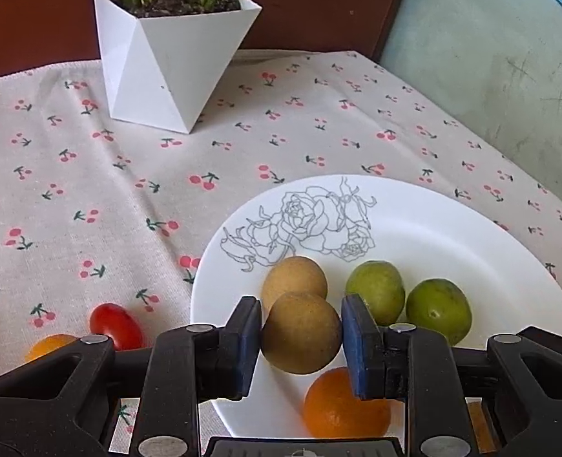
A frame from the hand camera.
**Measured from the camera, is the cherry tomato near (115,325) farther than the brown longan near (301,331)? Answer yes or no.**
yes

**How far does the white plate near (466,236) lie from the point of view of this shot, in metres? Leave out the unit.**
0.270

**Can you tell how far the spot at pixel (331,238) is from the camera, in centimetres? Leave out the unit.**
25.4

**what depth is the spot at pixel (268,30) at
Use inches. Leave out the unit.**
15.7

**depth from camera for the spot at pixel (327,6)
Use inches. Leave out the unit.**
16.0

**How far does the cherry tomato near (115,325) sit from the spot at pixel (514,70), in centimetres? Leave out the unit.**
38.5

